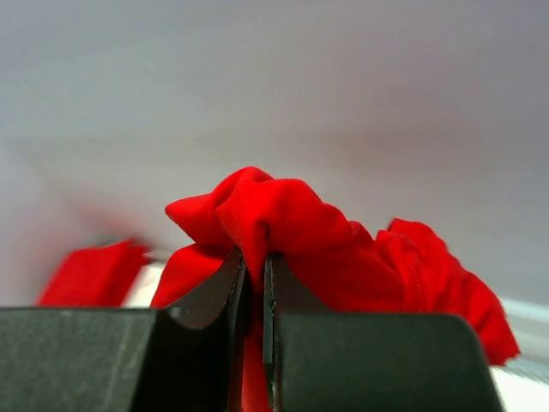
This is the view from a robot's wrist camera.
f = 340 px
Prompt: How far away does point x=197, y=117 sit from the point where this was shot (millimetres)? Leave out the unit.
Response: 478

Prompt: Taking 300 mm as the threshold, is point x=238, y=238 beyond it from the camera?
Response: no

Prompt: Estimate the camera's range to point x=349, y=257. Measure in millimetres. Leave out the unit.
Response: 151

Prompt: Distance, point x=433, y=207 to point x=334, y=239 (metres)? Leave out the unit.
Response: 0.324

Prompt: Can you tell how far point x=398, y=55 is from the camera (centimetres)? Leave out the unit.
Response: 30.4

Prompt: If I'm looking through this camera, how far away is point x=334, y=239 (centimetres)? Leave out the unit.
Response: 14.1

